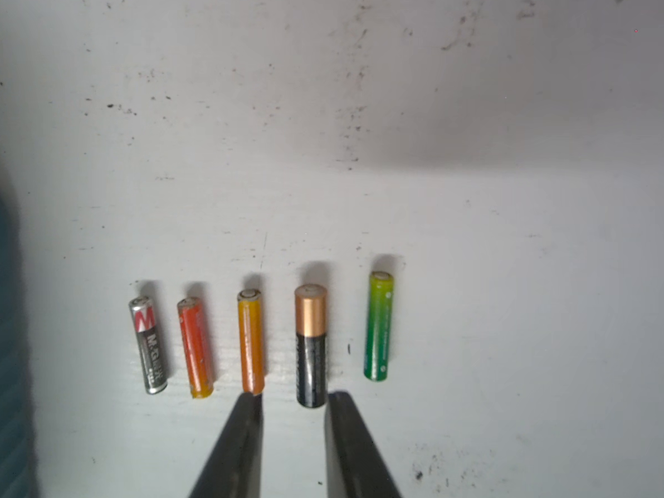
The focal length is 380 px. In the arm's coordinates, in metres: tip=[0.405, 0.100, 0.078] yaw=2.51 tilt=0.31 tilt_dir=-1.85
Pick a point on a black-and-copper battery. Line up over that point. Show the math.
Black-and-copper battery: pixel (311, 295)
Spot straight below the gripper: (301, 306)
Offset right in the picture ≈ 0.003 m
Offset up in the picture ≈ 0.004 m
Picture right, in the arm's axes = (cos(yaw), sin(yaw)) = (cos(2.51), sin(2.51)) = (-0.807, 0.590)
Picture up, in the arm's axes = (-sin(yaw), cos(yaw)) = (-0.590, -0.807)
Move = offset right × picture right + offset up × picture up = 0.003 × (-0.807, 0.590) + 0.004 × (-0.590, -0.807) = (-0.005, -0.001) m
Goal = tip + move = (0.405, 0.100) + (-0.005, -0.001) = (0.400, 0.099) m
Length of the move = √((-0.005)² + (-0.001)²) = 0.005 m
Already lined up (within 0.02 m)? 0.005 < 0.02, so yes
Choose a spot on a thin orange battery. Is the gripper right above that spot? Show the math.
Thin orange battery: pixel (193, 323)
Spot straight below the gripper: (301, 306)
Offset right in the picture ≈ -0.048 m
Offset up in the picture ≈ -0.013 m
Picture right, in the arm's axes = (cos(yaw), sin(yaw)) = (cos(2.51), sin(2.51)) = (-0.807, 0.590)
Picture up, in the arm's axes = (-sin(yaw), cos(yaw)) = (-0.590, -0.807)
Move = offset right × picture right + offset up × picture up = -0.048 × (-0.807, 0.590) + (-0.013) × (-0.590, -0.807) = (0.046, -0.018) m
Goal = tip + move = (0.405, 0.100) + (0.046, -0.018) = (0.451, 0.082) m
Length of the move = √(0.046² + (-0.018)²) = 0.049 m
Lined up (within 0.02 m)? 0.049 ≥ 0.02, so no
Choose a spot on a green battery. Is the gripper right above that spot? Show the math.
Green battery: pixel (382, 283)
Spot straight below the gripper: (301, 306)
Offset right in the picture ≈ 0.033 m
Offset up in the picture ≈ 0.008 m
Picture right, in the arm's axes = (cos(yaw), sin(yaw)) = (cos(2.51), sin(2.51)) = (-0.807, 0.590)
Picture up, in the arm's axes = (-sin(yaw), cos(yaw)) = (-0.590, -0.807)
Move = offset right × picture right + offset up × picture up = 0.033 × (-0.807, 0.590) + 0.008 × (-0.590, -0.807) = (-0.031, 0.013) m
Goal = tip + move = (0.405, 0.100) + (-0.031, 0.013) = (0.374, 0.113) m
Length of the move = √((-0.031)² + 0.013²) = 0.034 m
Lined up (within 0.02 m)? 0.034 ≥ 0.02, so no
